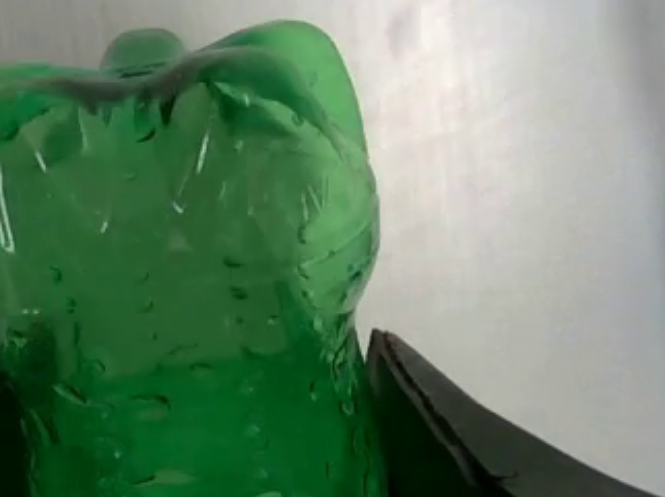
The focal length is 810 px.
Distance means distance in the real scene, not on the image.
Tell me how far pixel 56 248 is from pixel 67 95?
0.019 meters

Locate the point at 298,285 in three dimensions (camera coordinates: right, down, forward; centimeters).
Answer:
(-0.4, 0.5, 10.2)

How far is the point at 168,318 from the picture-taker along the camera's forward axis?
9.8 centimetres

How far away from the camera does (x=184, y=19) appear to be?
0.682 ft

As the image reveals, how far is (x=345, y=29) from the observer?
8.37 inches

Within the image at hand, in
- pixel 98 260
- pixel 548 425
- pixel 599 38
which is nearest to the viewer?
pixel 98 260

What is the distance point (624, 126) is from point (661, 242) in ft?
0.113

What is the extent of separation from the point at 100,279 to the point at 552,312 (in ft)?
0.545

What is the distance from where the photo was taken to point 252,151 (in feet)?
0.320

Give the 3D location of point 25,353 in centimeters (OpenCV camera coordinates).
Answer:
(-3.9, 1.3, 9.9)

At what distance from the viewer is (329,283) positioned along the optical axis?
0.345 feet

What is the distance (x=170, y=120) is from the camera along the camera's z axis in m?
0.096

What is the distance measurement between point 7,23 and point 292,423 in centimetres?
15.0

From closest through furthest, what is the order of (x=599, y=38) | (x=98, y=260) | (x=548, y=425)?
(x=98, y=260)
(x=599, y=38)
(x=548, y=425)

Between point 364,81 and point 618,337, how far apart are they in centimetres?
10.3

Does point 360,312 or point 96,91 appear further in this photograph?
point 360,312

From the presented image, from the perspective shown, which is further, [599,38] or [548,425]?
[548,425]

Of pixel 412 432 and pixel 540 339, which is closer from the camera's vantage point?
pixel 412 432

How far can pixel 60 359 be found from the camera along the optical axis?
3.89 inches

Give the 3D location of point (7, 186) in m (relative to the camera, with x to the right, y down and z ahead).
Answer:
(-0.040, -0.008, 0.095)

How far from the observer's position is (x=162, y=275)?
0.317ft

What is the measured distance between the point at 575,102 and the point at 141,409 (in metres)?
0.162

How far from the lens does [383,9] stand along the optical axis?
212 millimetres
